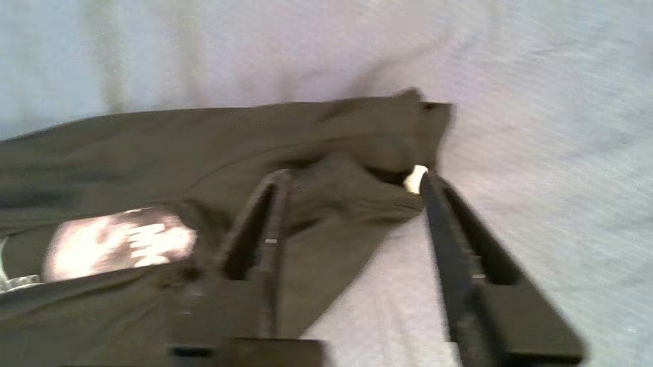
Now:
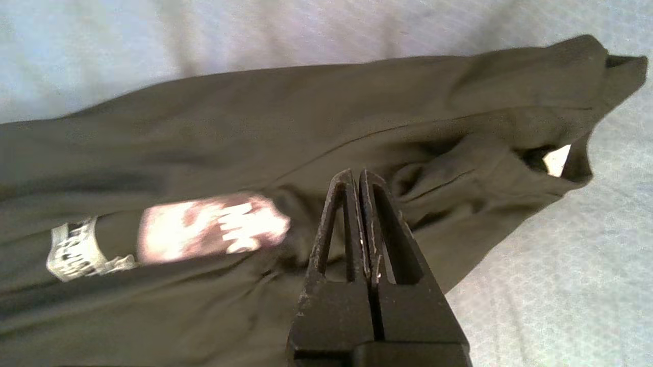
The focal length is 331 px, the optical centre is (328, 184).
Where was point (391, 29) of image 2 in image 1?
[286, 84]
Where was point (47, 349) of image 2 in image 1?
out of view
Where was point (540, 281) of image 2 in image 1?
[417, 290]
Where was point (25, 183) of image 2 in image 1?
out of view
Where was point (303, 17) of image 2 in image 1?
[218, 72]
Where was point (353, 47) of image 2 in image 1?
[257, 96]
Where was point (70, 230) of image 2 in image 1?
out of view
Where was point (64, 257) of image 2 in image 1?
out of view
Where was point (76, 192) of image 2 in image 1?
out of view
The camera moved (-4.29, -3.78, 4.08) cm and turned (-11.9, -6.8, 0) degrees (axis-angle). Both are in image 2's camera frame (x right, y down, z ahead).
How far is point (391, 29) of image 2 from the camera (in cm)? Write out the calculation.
Same point in image 1: (286, 84)
Lens distortion: small
Without the rotation = (286, 84) rotated by (11.9, 6.8, 0) degrees = (324, 4)
Parallax in x = 324 - 391 = -67 px
Pixels from centre = 324 - 328 = -4 px
Depth = (focal length · move right - pixels from centre · move ahead) / parallax = (331 · (-4.29) - (-4) · 4.08) / (-67) = (-1419.99 - (-16.32)) / (-67) = -1403.67 / (-67) = 21.0 cm
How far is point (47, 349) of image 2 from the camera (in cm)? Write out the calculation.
Same point in image 1: out of view, so can't triangulate
Estimated depth ≈ 22.7 cm
